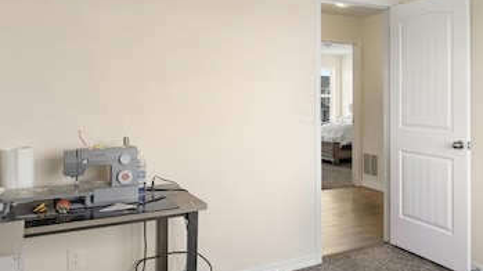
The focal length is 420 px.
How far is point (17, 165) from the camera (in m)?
2.162
